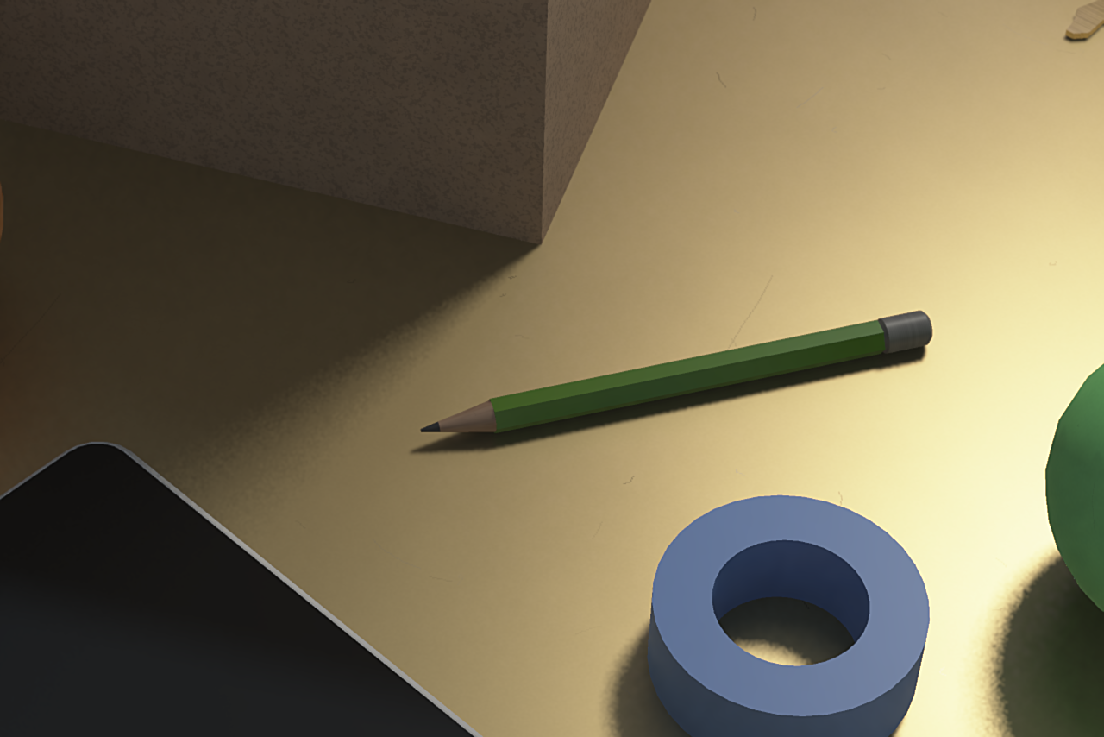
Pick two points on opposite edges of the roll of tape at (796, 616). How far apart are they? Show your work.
Real size ≈ 5.6 cm
Opposite edges: (650, 616), (929, 616)
Apparent size = 929 - 650 = 279 px
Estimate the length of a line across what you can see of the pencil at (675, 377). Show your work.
Real size ≈ 12.0 cm
Opposite edges: (421, 430), (932, 325)
Apparent size = √((932 - 421)² + (430 - 325)²) = 522 px
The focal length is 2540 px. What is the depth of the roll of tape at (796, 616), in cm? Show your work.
Distance = focal length × real size / apparent size = 2540 × 5.6 / 279 = 51.0 cm
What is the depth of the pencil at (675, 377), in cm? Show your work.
Distance = focal length × real size / apparent size = 2540 × 12.0 / 522 = 58.4 cm
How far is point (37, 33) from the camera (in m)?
0.610
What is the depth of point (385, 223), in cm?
61.3
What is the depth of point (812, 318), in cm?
59.5
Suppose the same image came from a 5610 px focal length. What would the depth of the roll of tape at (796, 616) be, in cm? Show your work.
Distance = focal length × real size / apparent size = 5610 × 5.6 / 279 = 112.6 cm
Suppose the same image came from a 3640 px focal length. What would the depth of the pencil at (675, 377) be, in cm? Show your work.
Distance = focal length × real size / apparent size = 3640 × 12.0 / 522 = 83.7 cm
